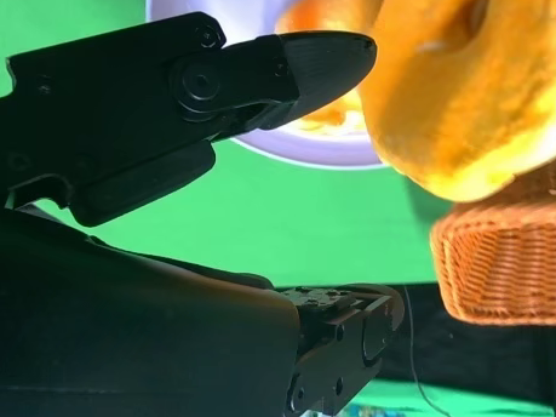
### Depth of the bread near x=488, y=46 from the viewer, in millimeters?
141 mm

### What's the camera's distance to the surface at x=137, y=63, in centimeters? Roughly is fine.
8 cm

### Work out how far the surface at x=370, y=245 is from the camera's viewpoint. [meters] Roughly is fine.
0.46 m

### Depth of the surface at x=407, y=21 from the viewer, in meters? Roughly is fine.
0.17 m

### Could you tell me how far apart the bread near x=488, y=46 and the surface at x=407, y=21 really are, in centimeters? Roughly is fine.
4 cm

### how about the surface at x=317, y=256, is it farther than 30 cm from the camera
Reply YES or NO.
YES

